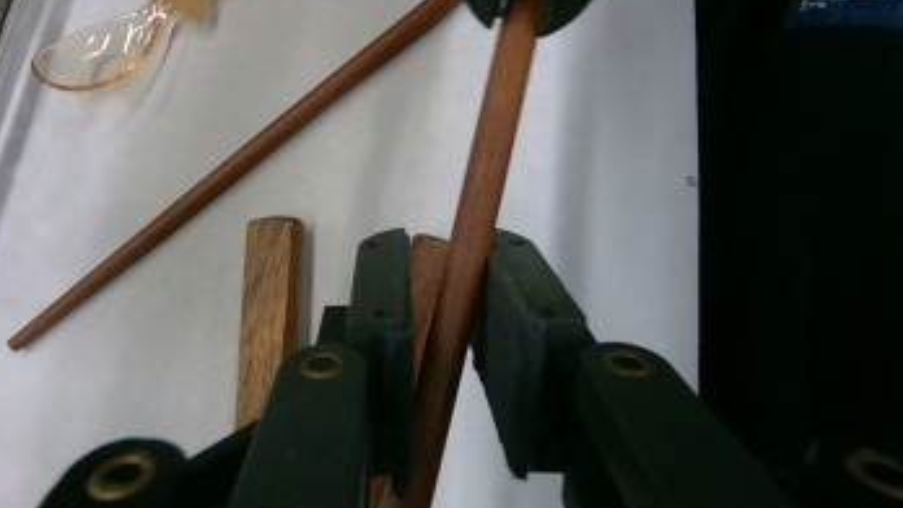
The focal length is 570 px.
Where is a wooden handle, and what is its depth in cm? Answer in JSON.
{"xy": [273, 234], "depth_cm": 15.9}
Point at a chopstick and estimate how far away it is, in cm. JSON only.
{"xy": [419, 22], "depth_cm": 18.0}
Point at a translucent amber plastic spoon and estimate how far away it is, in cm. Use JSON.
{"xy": [102, 53], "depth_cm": 20.1}
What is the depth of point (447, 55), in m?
0.18
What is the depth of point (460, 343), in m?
0.09
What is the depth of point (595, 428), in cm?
6.2
